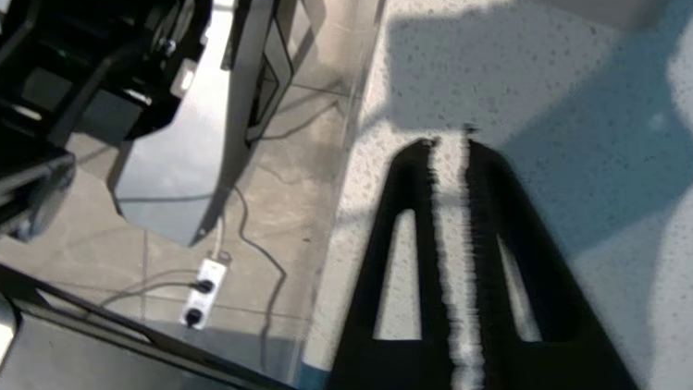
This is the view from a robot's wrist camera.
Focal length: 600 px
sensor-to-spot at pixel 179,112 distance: 3.1 ft.
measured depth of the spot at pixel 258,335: 5.0 ft.
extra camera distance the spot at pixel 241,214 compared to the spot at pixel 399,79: 3.4 ft.
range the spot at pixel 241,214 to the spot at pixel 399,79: 3.5 ft.
